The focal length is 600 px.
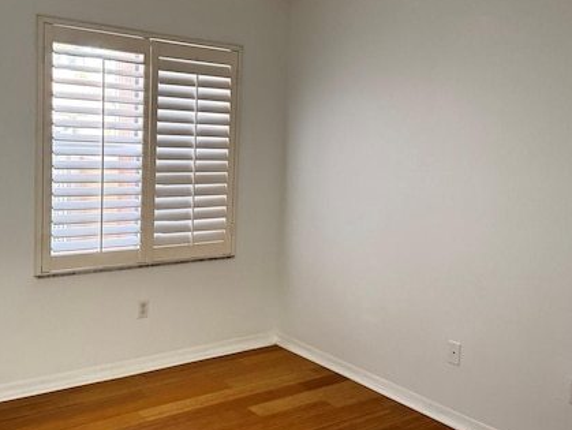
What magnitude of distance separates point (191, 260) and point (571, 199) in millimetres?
2073

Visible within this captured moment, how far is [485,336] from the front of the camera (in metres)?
2.98

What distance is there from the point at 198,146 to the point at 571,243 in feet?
6.61

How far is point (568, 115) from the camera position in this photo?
261 centimetres

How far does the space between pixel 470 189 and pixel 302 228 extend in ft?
4.12

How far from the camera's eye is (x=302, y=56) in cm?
385

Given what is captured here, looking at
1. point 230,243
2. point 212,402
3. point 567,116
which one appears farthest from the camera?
point 230,243

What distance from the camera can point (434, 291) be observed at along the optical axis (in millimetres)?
3179

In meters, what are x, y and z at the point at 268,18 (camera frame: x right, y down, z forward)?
(-0.12, -1.27, 3.82)

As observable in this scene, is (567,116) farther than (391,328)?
No

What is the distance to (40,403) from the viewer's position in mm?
3035

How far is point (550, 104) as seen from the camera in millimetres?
2666

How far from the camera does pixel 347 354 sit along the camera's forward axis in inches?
145

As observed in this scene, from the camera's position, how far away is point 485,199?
2927 mm

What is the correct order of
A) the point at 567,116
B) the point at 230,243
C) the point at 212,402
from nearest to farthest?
the point at 567,116
the point at 212,402
the point at 230,243

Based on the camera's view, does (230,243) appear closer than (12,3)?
No

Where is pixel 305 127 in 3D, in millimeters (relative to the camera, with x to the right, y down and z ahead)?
(120, -565, 3866)

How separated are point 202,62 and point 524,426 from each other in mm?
2511

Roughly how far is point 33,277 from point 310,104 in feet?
6.41

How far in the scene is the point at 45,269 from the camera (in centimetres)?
309

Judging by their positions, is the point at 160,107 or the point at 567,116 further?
the point at 160,107

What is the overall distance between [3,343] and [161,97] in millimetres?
1563

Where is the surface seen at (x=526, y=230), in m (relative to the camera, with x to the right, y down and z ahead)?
(1.07, 0.06, 2.78)
